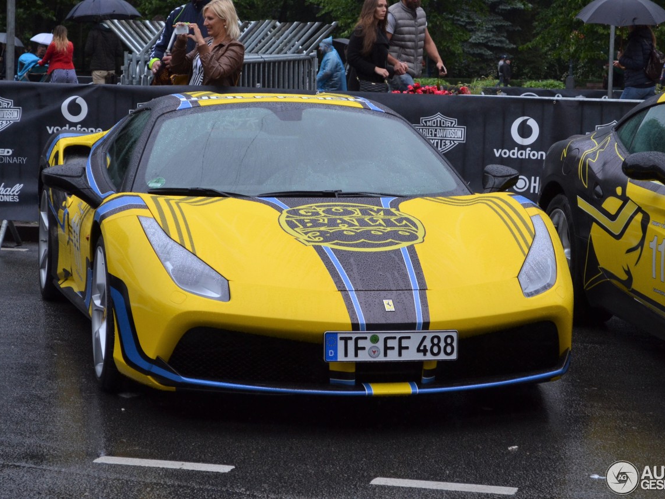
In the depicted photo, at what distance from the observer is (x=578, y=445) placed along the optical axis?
4.30 metres

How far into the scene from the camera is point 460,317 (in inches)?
168

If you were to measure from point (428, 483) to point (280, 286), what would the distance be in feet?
3.23

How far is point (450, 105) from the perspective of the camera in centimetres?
962

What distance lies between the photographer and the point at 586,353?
6.02m

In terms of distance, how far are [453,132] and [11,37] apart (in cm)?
457

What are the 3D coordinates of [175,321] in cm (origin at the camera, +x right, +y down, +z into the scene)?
(-60, 28, 423)

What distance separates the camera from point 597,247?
6201 mm

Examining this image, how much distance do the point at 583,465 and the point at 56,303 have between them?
13.2 feet

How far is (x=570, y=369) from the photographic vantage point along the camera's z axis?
222 inches

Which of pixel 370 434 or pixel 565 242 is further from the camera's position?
pixel 565 242

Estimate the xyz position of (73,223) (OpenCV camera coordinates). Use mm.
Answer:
(-1383, -138, 5856)

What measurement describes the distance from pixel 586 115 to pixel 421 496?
6.53 meters

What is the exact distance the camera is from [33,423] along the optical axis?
4.41 m

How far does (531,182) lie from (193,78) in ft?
10.4

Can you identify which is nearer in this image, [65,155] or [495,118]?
[65,155]

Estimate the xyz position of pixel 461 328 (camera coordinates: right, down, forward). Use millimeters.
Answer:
(500, 307, 4277)

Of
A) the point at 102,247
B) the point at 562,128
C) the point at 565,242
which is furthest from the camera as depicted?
the point at 562,128

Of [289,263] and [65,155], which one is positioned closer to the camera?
[289,263]

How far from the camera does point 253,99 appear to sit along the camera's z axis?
232 inches

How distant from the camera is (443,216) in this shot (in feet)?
16.3

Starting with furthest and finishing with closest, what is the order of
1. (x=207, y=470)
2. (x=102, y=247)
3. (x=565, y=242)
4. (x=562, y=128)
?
(x=562, y=128) > (x=565, y=242) > (x=102, y=247) > (x=207, y=470)

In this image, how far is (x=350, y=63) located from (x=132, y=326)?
286 inches
